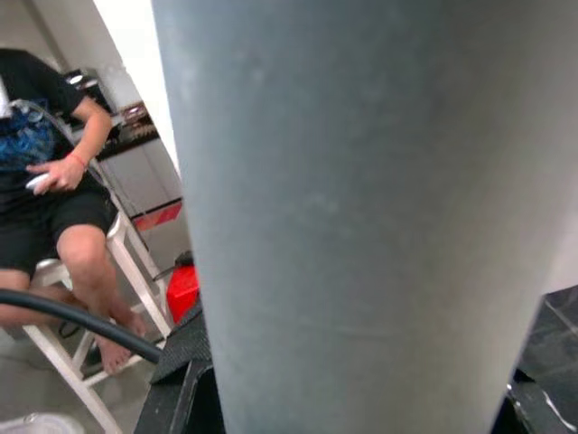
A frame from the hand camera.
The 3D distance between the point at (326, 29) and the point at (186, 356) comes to 61 millimeters.
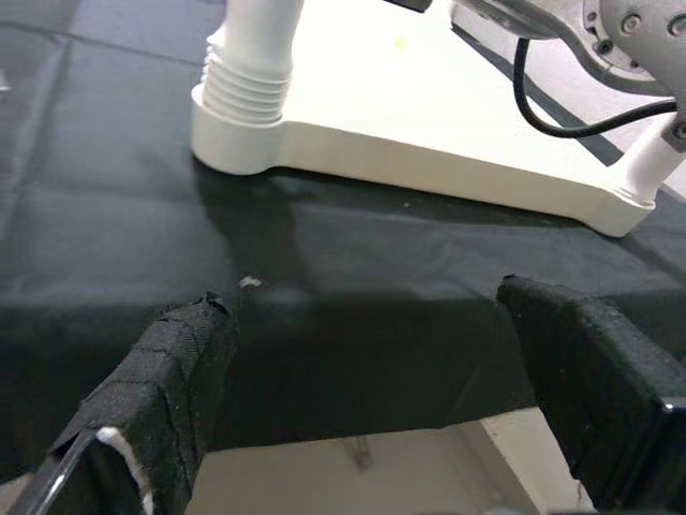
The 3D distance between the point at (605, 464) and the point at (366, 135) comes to 252 millimeters.
